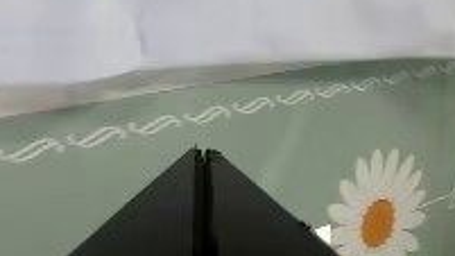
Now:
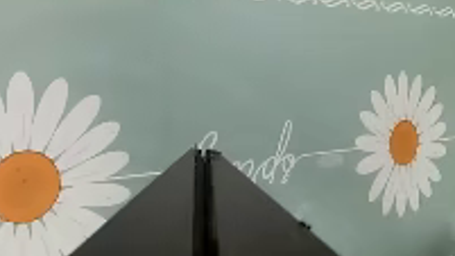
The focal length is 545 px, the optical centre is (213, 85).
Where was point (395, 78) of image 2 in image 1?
[367, 159]
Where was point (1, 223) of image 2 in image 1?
out of view
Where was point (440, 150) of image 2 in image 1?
[419, 218]
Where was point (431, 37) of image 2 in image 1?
[408, 103]
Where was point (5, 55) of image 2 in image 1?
out of view
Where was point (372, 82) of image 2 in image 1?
[341, 172]
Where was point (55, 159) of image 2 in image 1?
out of view
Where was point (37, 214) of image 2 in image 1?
out of view
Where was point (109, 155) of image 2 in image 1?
out of view
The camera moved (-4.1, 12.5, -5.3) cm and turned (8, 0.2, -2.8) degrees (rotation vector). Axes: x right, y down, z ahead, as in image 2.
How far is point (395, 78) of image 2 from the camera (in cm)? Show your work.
In image 1: (367, 159)
Lens distortion: small
Corrected for the turn = (367, 159) rotated by (-8, -0.2, 2.8) degrees = (364, 246)
Parallax in y = 246 - 78 = 168 px
Pixels from centre = 246 - 85 = 161 px
Depth = (focal length * move down - pixels from centre * move ahead) / parallax = (545 * 12.5 - 161 * (-5.3)) / 168 = (6812.5 - (-853.3)) / 168 = 7665.8 / 168 = 45.6 cm
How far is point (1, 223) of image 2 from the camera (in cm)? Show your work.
In image 1: out of view, so can't triangulate
Depth ≈ 27.8 cm
